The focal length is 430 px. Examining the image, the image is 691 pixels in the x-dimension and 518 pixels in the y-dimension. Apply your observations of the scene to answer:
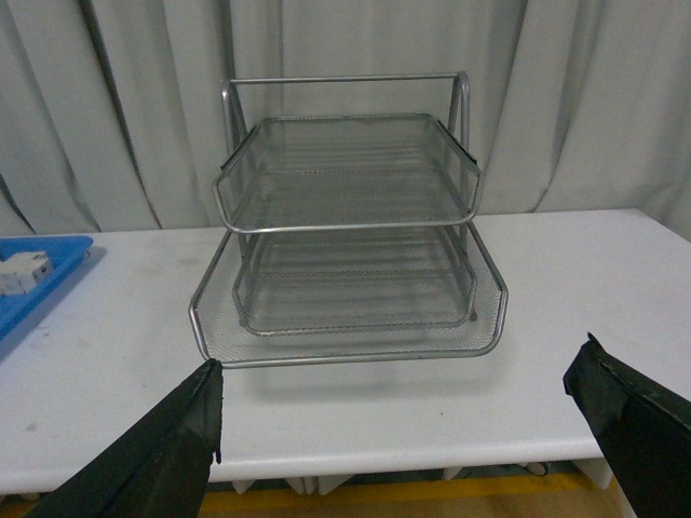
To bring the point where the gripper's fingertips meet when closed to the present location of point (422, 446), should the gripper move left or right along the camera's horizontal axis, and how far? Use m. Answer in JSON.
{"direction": "right", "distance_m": 0.061}

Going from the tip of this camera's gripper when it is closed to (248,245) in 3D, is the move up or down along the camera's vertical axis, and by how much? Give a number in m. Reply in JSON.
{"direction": "up", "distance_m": 0.045}

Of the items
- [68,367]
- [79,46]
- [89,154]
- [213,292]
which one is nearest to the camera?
[213,292]

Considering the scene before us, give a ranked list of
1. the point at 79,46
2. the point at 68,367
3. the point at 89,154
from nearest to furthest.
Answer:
the point at 68,367 < the point at 79,46 < the point at 89,154

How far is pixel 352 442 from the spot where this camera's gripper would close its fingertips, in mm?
321

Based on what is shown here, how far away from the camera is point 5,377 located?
476mm

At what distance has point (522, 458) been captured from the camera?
0.378 m

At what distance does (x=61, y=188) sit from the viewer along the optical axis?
0.711 metres

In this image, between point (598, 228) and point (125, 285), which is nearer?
point (125, 285)

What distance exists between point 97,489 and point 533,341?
511 millimetres

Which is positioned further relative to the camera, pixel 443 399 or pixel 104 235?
pixel 104 235

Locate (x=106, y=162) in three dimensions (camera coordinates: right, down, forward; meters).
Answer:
(-0.386, -0.164, 0.688)

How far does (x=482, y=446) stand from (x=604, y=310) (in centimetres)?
28.6

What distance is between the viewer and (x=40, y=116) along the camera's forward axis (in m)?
0.645

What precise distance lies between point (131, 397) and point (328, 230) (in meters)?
0.270

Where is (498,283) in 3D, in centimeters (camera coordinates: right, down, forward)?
(12.8, 1.6, 36.1)

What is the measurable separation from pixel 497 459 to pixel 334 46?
56.3cm

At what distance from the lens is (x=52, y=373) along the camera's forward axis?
0.476m

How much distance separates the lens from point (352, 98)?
0.677 meters

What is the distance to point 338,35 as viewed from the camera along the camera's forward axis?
610 mm

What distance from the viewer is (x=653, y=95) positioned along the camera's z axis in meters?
0.657

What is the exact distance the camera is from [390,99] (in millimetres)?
682

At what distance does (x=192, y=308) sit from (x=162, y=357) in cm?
18.8

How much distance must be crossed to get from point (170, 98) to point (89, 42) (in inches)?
4.93

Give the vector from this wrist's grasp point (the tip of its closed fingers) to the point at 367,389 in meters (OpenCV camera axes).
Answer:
(0.014, 0.107, 0.344)

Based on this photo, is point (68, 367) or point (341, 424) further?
point (68, 367)

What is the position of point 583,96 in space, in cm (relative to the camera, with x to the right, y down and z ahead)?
(36.2, -25.6, 65.0)
